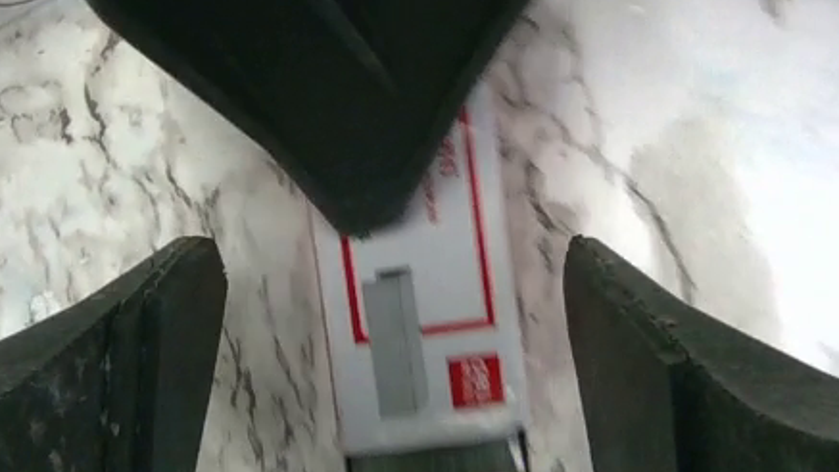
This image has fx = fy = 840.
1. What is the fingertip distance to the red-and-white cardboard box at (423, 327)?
2.0 centimeters.
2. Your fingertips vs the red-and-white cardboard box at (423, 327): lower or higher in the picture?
Higher.
